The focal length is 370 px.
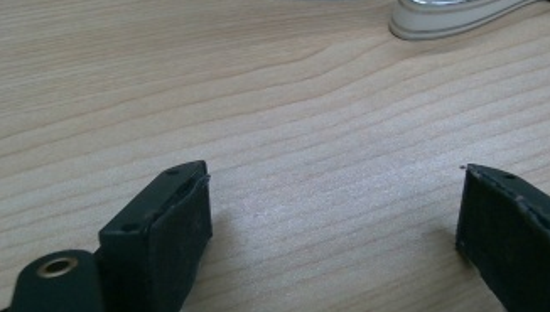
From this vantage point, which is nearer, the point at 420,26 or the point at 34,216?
the point at 34,216

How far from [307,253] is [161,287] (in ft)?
0.150

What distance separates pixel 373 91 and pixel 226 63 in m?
0.055

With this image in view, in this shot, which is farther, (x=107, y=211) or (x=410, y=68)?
(x=410, y=68)

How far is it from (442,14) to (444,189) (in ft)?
0.233

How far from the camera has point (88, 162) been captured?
12.0 centimetres

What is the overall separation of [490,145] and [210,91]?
97mm

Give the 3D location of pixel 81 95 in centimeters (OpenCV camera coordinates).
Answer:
(-6.8, -2.1, 13.4)

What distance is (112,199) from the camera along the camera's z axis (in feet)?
0.370

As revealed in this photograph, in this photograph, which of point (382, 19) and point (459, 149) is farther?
point (382, 19)

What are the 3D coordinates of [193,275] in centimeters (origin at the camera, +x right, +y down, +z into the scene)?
(-1.8, 2.6, 8.0)

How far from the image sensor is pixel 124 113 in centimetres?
12.9

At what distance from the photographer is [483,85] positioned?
0.128m

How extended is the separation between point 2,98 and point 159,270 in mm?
110

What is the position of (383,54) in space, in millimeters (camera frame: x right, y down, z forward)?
(42, -39, 138)

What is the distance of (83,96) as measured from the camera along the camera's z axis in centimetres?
13.4

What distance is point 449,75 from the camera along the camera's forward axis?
131mm

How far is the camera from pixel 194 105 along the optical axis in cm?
13.0

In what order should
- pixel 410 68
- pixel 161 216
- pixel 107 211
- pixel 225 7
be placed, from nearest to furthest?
pixel 161 216
pixel 107 211
pixel 410 68
pixel 225 7

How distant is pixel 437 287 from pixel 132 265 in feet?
0.249

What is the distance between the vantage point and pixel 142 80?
137 millimetres

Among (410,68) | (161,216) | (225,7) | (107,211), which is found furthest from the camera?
(225,7)

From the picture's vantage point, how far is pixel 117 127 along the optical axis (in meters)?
0.127
